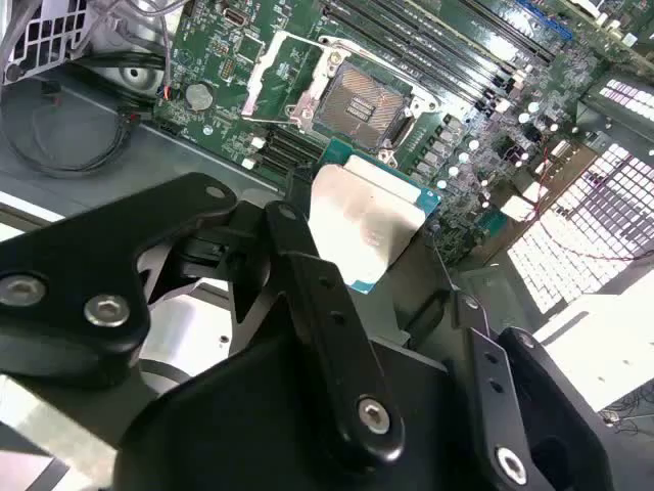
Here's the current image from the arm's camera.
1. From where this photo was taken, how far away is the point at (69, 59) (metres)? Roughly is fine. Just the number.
0.29
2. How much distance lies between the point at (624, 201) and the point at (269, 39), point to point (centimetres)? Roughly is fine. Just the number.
26
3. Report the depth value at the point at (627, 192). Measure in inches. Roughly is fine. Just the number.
10
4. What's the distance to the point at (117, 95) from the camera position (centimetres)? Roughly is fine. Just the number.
32
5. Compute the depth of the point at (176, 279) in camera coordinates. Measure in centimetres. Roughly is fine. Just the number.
10
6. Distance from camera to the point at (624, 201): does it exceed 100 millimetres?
yes
